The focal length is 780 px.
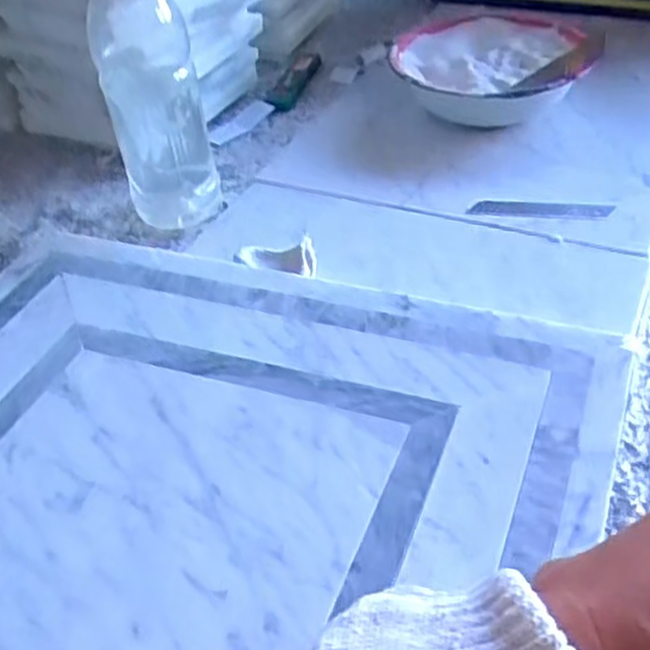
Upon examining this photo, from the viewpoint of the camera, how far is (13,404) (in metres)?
0.43

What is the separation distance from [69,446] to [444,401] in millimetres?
195

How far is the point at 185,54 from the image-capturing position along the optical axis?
0.54 meters

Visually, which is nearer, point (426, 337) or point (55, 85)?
point (426, 337)

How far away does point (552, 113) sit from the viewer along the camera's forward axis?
621mm

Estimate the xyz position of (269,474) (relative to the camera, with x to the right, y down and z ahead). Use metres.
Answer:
(-0.027, 0.073, 0.381)

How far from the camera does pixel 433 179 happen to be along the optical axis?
1.936ft

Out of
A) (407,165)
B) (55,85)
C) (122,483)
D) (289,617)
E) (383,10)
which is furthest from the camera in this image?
(383,10)

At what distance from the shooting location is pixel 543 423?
15.36 inches

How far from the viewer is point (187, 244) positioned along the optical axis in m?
0.58

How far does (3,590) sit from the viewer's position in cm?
34.8

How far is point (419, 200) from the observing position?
57.8 cm

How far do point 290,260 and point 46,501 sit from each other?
0.695 ft

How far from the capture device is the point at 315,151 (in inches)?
25.68

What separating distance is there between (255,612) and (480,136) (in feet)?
1.48

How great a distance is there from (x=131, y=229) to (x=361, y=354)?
0.25 metres

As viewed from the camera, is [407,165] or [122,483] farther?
[407,165]

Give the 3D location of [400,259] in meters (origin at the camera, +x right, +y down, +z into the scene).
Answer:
(0.050, -0.043, 0.514)

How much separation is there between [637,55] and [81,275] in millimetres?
545

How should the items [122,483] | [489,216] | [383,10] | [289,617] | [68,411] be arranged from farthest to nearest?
1. [383,10]
2. [489,216]
3. [68,411]
4. [122,483]
5. [289,617]

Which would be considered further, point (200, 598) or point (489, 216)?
point (489, 216)

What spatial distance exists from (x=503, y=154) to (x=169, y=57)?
0.855ft

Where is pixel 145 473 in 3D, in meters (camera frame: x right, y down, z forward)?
(-0.088, 0.073, 0.390)
